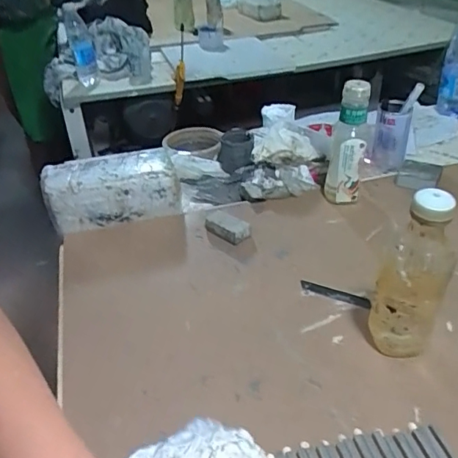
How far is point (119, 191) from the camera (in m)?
0.792
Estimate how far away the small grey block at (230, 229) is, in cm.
77.1
